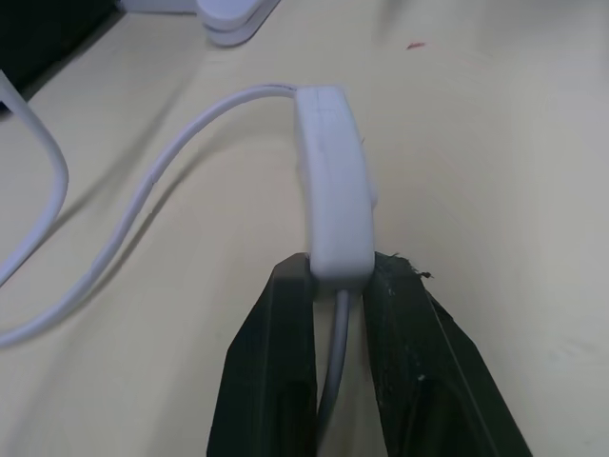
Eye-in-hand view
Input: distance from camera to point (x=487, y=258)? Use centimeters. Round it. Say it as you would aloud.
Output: ten centimetres
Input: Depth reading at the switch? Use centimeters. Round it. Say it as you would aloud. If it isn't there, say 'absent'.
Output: eight centimetres
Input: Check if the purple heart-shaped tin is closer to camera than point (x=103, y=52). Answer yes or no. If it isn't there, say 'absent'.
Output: absent
